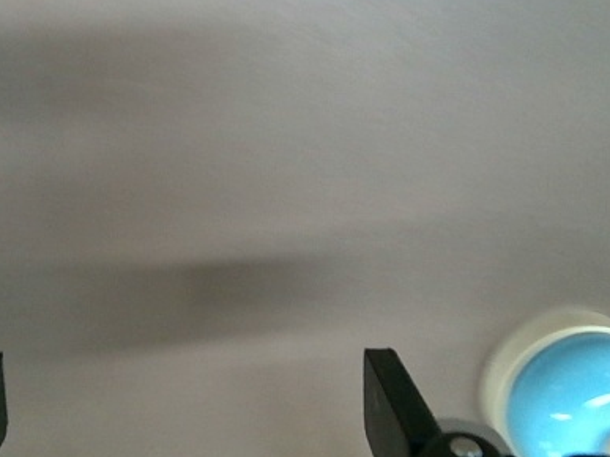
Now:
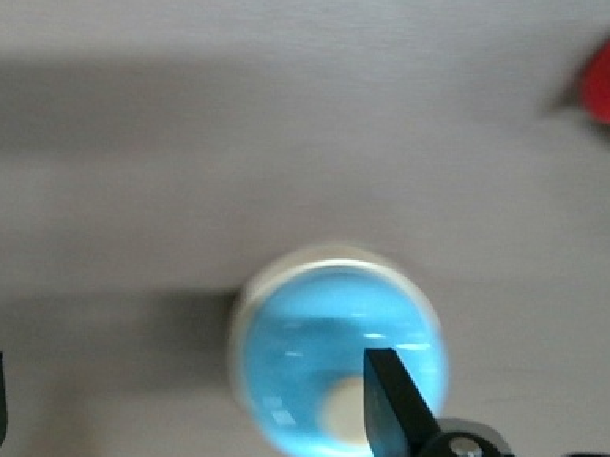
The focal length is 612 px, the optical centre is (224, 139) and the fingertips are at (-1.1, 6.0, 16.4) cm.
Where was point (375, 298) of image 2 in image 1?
out of view
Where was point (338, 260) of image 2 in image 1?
[579, 328]
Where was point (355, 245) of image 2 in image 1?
[582, 307]
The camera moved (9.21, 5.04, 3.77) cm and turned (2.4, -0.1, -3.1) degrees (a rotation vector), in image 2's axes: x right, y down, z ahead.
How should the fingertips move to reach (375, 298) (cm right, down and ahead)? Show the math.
In image 1: out of view, so can't triangulate
Estimated depth ≈ 16.7 cm
Right of the camera = (x − centre x) × depth / focal length = (375 − 224) × 16.7 / 612 = 4.1 cm
Down from the camera = (y − centre y) × depth / focal length = (298 − 139) × 16.7 / 612 = 4.3 cm
Offset = (right, down, depth) − fingertips = (4.1, 4.3, 16.7) − (-1.1, 6.0, 16.4) = (5.2, -1.7, 0.3) cm
Between the fingers? no
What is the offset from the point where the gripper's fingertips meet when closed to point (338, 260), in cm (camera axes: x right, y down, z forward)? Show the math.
In image 1: (579, 328)
Lens distortion: small
Without the rotation = (579, 328) rotated by (-2.4, 0.1, 3.1) degrees = (574, 376)
Parallax in x = 574 − 338 = 236 px
Pixels from centre = 574 − 224 = 350 px
Depth = (focal length × move right − pixels from centre × move ahead) / parallax = (612 × 9.21 − 350 × 3.77) / 236 = (5636.52 − 1319.5) / 236 = 4317.02 / 236 = 18.3 cm
Right of the camera = (x − centre x) × depth / focal length = (338 − 224) × 18.3 / 612 = 3.4 cm
Down from the camera = (y − centre y) × depth / focal length = (260 − 139) × 18.3 / 612 = 3.6 cm
Offset = (right, down, depth) − fingertips = (3.4, 3.6, 18.3) − (-1.1, 6.0, 16.4) = (4.5, -2.4, 1.9) cm
Between the fingers? no
